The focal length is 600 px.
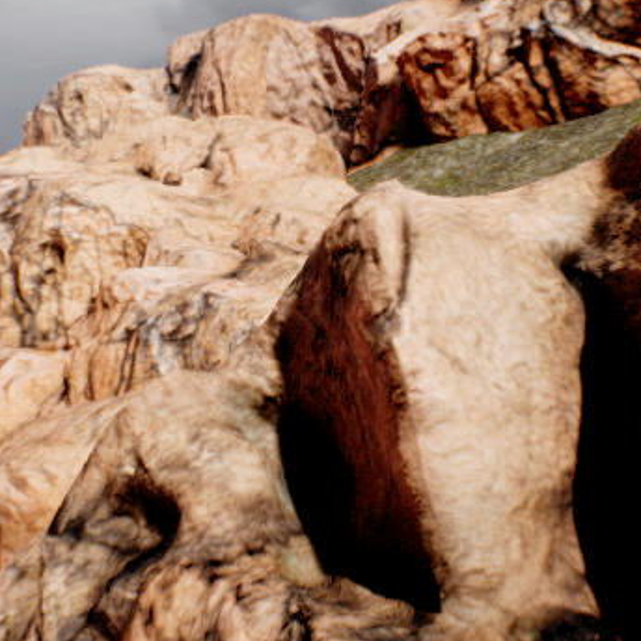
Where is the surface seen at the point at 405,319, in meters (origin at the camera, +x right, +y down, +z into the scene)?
(0.54, -0.03, 3.88)

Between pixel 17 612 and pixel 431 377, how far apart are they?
4.85 m

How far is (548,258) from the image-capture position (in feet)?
15.3

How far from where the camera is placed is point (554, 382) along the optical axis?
4142 millimetres

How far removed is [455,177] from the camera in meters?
50.6

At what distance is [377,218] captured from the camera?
4.19 m

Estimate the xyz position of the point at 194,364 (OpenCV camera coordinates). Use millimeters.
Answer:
(-5371, 1698, 25752)

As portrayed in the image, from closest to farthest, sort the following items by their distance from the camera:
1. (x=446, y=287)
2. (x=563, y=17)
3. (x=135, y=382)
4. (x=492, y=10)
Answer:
(x=446, y=287) → (x=135, y=382) → (x=563, y=17) → (x=492, y=10)

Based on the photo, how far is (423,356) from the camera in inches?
150

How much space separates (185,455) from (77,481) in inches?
61.9

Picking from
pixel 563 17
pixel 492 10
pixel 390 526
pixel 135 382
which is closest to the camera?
pixel 390 526

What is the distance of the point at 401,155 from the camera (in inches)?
2461

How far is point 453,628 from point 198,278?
34.5 m

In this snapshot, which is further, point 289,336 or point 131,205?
point 131,205

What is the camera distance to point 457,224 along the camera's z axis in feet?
14.9

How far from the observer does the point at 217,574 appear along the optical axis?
14.4 ft

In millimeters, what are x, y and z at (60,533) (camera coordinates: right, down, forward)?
(-2410, 1917, 5801)

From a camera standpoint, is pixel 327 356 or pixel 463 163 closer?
pixel 327 356

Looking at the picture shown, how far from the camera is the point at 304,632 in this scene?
11.7 ft

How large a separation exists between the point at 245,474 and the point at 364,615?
1.52m

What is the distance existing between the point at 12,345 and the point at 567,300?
149 ft

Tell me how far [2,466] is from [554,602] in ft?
23.4

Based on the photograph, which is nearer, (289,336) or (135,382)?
(289,336)
